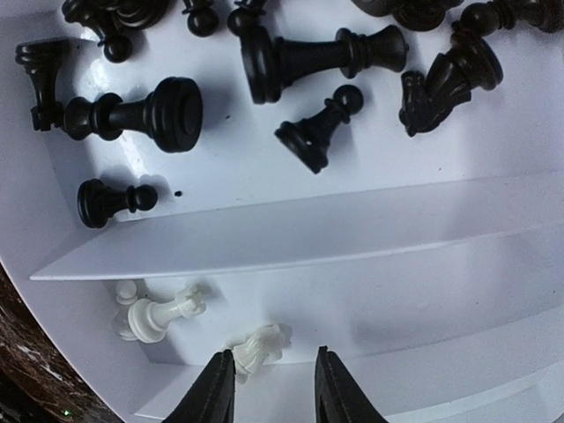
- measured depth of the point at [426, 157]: 8.0 cm.
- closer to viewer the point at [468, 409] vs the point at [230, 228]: The point at [230, 228].
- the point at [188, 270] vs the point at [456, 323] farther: The point at [456, 323].
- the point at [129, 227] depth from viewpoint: 9.1 cm.
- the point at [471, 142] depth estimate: 7.7 cm.
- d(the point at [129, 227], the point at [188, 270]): 3.9 cm.
